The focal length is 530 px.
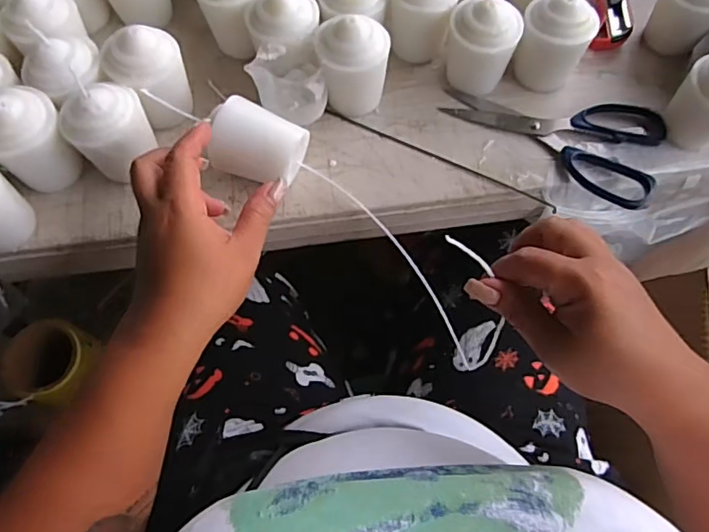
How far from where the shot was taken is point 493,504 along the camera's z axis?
0.802 ft

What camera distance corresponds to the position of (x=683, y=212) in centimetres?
53.4

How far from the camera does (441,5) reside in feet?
1.405

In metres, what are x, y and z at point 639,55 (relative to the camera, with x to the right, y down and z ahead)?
(0.263, -0.194, 0.486)

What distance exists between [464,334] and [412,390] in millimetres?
73

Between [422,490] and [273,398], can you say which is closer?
[422,490]

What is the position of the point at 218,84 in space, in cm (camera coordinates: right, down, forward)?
(-11.8, -15.7, 46.6)

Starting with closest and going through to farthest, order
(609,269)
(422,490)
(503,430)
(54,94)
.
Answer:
(422,490) → (609,269) → (54,94) → (503,430)

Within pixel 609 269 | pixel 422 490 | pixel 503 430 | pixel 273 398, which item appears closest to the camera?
pixel 422 490

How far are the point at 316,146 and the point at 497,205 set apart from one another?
0.158 metres

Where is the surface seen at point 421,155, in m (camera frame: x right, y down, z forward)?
(0.056, -0.091, 0.441)

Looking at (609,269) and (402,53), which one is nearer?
(609,269)

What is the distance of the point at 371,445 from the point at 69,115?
313 millimetres

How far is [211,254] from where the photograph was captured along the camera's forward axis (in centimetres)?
31.6

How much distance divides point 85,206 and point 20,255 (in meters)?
0.060

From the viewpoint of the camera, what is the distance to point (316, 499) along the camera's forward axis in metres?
0.250

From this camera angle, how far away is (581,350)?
0.897 ft

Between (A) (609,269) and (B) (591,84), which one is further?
(B) (591,84)

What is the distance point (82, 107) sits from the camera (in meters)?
0.373

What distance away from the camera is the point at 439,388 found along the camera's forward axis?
19.26 inches

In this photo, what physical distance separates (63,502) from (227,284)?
0.150m

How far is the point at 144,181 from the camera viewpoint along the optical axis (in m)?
0.328

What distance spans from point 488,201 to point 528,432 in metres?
0.199
